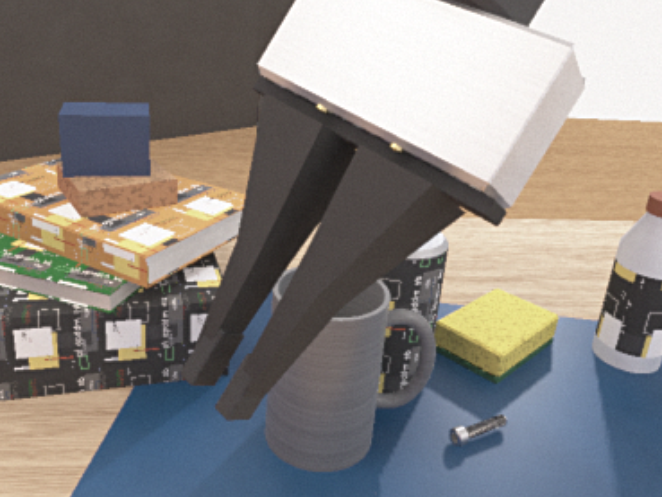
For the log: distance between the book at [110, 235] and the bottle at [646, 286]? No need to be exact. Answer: That's roughly 16 inches.
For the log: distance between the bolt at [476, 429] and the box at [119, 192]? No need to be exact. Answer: That's roughly 12 inches.
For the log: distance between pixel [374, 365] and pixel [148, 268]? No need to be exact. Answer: That's roughly 6 inches.
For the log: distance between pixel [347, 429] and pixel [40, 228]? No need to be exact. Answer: That's roughly 11 inches.
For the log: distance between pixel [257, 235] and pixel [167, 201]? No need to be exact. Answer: That's roughly 12 inches.
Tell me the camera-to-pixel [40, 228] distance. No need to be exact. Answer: 19 inches from the camera.
